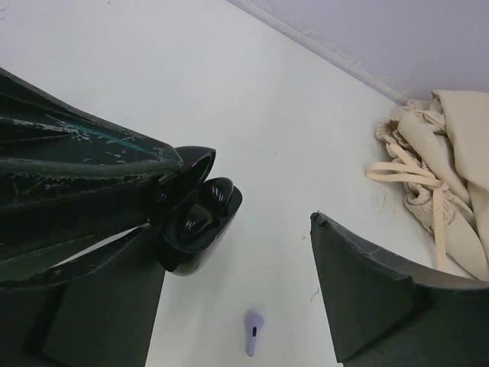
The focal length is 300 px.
Which way to the black charging case at (183,258) from the tool tip, left or right? For alignment with the black charging case at (183,258), the direction of travel is left.
The black charging case at (183,258) — depth, in inches? The distance between the camera and the black charging case at (183,258) comes out to 4.4 inches.
